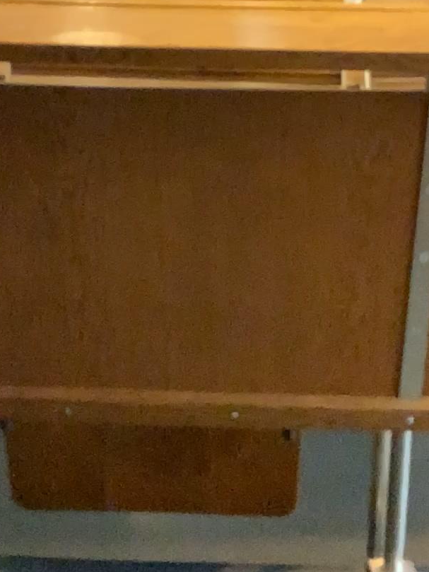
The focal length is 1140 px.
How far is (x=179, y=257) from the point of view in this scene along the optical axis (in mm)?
1364

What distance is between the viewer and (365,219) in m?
1.33

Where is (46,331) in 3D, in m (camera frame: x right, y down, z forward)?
(-0.21, 0.06, 1.42)

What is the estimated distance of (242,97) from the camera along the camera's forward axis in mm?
1257

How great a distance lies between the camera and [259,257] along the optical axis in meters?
1.36

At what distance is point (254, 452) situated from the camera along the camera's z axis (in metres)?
1.62

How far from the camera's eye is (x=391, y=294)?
4.54 feet

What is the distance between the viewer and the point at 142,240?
53.4 inches

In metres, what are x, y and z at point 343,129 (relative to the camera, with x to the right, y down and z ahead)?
(0.15, -0.18, 1.28)

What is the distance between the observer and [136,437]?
162 centimetres

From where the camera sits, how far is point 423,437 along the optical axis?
82.1 inches
